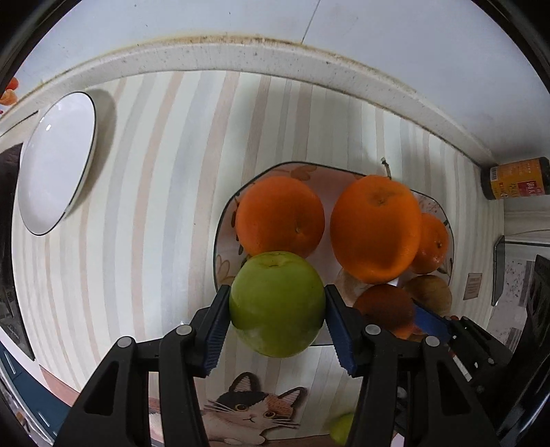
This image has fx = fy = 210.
Give the depth of the green apple at 277,292 relative to the camera. 9.4 cm.
I'm about to grab the green apple at 277,292. How wide is it? 4.9 cm.
